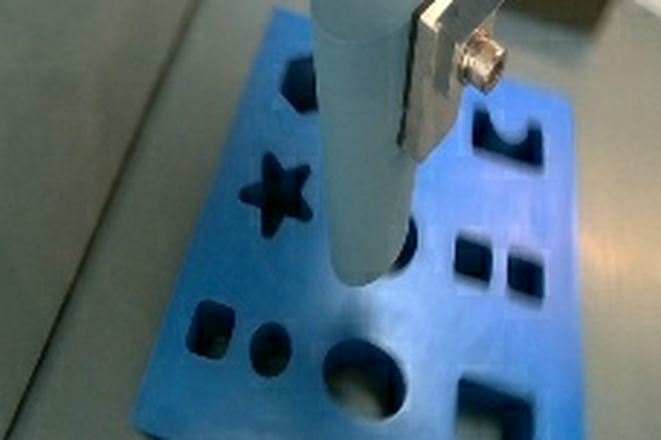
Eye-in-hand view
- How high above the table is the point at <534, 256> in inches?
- 2 inches
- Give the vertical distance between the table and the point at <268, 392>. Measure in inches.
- 2 inches
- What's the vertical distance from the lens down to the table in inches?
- 12 inches
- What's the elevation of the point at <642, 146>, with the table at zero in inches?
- 0 inches
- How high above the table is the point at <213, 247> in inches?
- 2 inches
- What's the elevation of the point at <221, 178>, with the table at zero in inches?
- 2 inches
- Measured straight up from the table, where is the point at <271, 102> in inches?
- 2 inches
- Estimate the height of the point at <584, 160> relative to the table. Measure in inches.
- 0 inches
